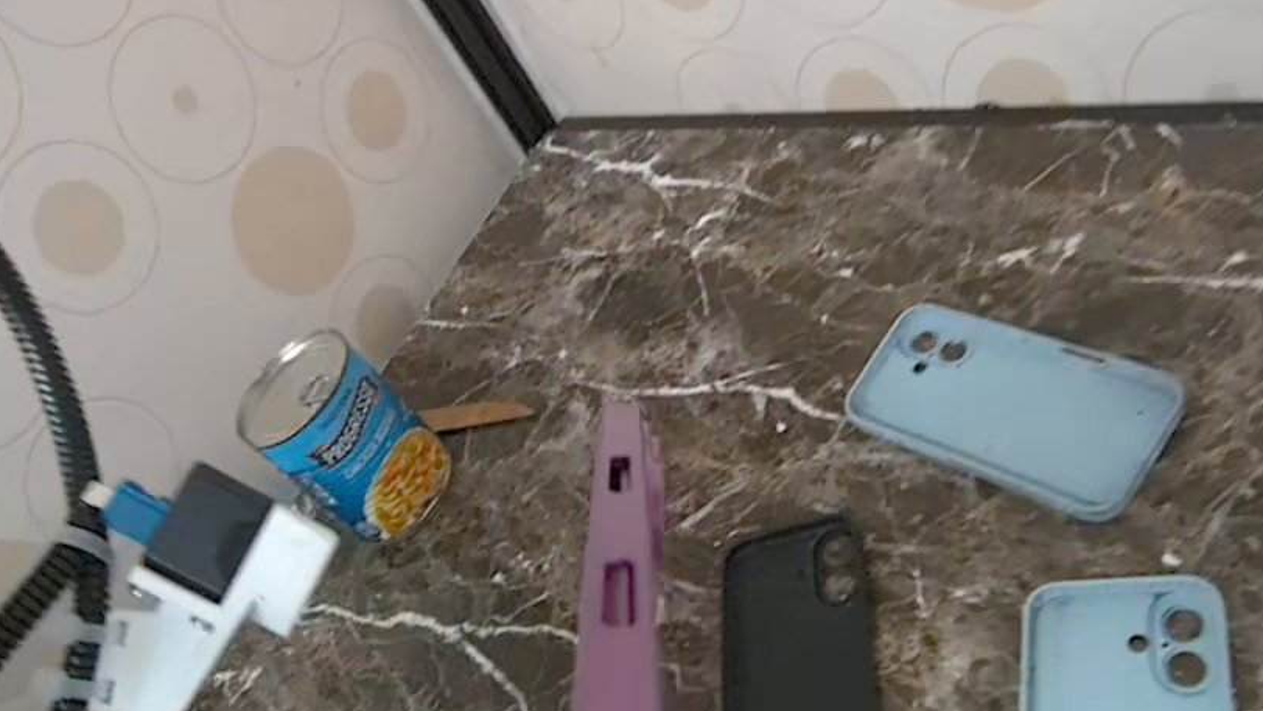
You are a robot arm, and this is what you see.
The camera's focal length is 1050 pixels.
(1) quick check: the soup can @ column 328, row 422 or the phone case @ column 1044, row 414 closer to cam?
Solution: the phone case
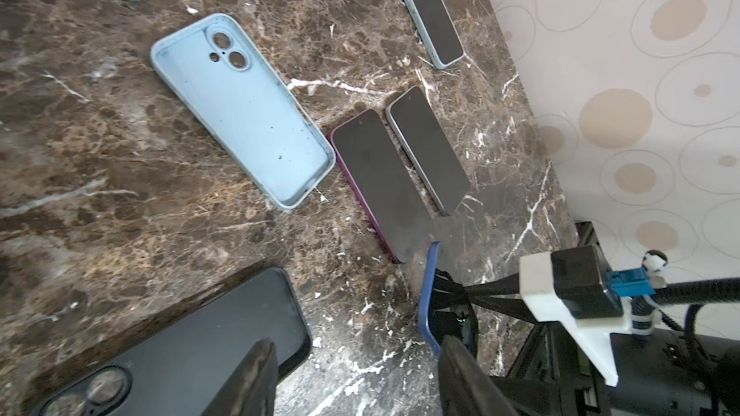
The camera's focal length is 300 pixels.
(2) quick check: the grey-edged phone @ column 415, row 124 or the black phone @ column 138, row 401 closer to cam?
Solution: the black phone
